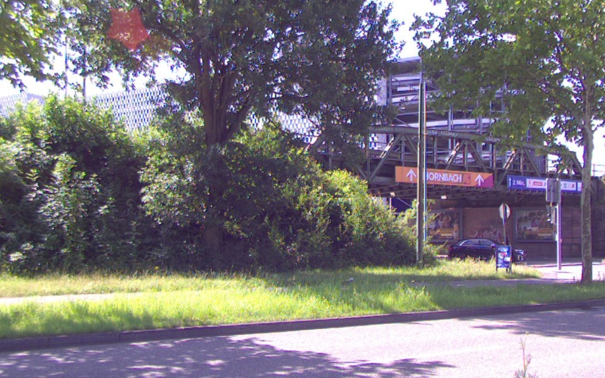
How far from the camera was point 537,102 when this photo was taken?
19970 mm

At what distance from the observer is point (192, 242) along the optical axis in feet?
71.4

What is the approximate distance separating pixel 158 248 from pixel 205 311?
1191 centimetres

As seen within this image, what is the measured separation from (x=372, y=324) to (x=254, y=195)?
13.3 meters

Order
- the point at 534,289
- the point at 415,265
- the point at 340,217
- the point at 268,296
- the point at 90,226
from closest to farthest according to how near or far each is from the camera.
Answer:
the point at 268,296
the point at 534,289
the point at 90,226
the point at 415,265
the point at 340,217

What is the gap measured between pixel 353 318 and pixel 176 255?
1243 cm

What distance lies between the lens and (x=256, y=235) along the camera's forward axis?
2551 centimetres

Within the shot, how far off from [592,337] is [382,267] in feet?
49.6

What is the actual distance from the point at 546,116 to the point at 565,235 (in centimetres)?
3236

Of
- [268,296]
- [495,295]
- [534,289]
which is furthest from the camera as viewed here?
[534,289]

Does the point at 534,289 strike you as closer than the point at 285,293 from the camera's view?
No

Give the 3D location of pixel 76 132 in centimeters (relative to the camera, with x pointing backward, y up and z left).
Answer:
(-2401, 225, 947)

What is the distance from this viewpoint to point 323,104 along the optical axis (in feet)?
79.8

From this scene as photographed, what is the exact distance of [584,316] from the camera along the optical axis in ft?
36.9

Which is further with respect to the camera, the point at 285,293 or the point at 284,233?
the point at 284,233

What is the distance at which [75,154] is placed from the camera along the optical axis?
81.4ft

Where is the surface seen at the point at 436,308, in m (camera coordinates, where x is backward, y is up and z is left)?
(-11.77, -2.38, -2.76)

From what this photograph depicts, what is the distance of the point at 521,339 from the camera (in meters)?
8.64

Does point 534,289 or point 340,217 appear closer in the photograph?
point 534,289

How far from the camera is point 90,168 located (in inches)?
943

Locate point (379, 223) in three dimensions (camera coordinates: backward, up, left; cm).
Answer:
(-2607, -153, -352)

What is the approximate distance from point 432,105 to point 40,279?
579 inches

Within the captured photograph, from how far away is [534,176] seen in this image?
4488 centimetres
